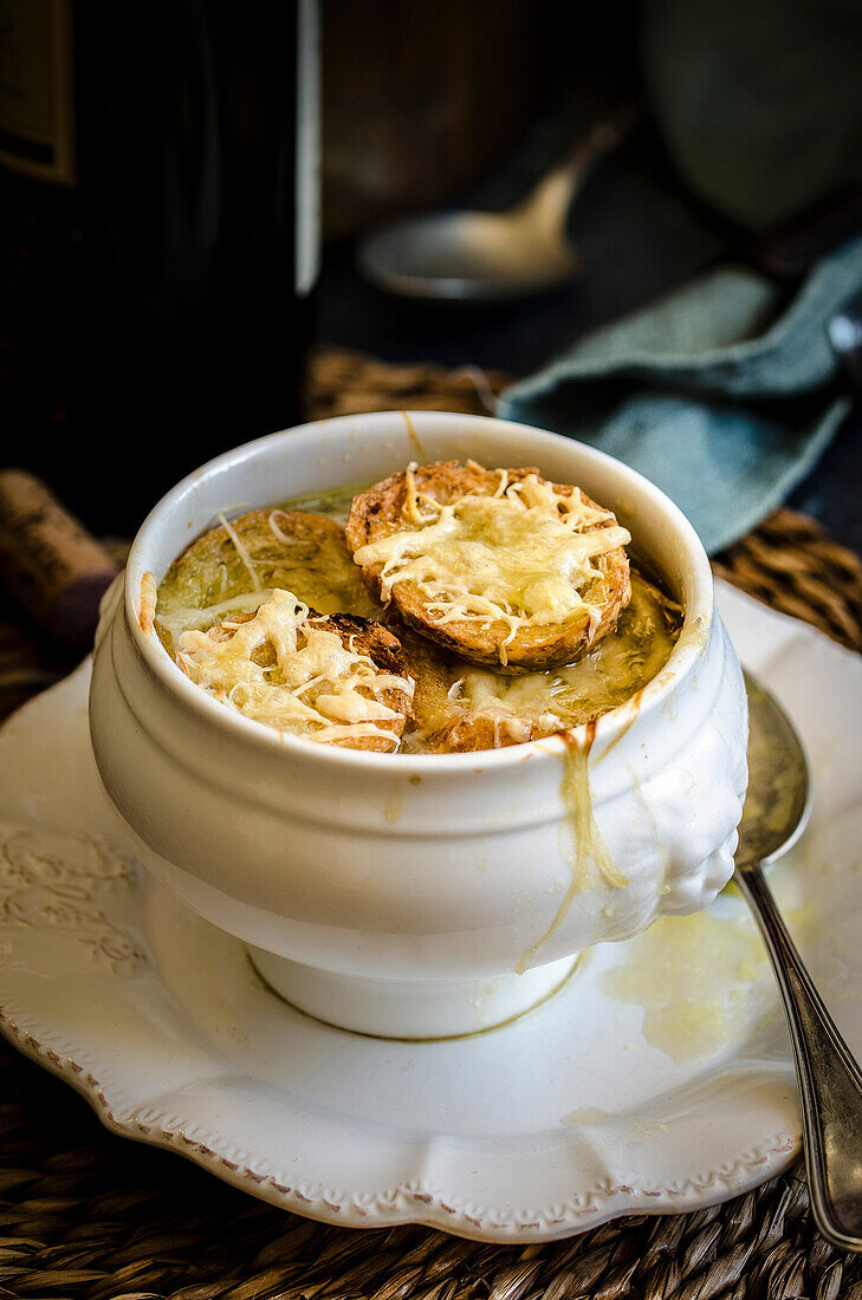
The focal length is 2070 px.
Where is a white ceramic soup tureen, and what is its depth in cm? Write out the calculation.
Pixel: (422, 829)
Opposite edges: (90, 714), (734, 829)
Apparent size = sqrt((734 - 90)**2 + (829 - 714)**2) = 654 px
Actual size ~ 11.0 cm
Distance = focal length * actual size / apparent size = 2070 * 11.0 / 654 = 34.8 cm
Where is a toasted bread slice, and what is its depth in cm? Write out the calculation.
Pixel: (492, 561)
Opposite edges: (349, 518), (627, 603)
Apparent size = sqrt((627 - 349)**2 + (603 - 518)**2) = 291 px
Actual size ~ 5.3 cm
Distance = focal length * actual size / apparent size = 2070 * 5.3 / 291 = 37.7 cm
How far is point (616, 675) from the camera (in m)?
0.368
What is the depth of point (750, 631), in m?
0.476
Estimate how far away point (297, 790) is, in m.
0.337
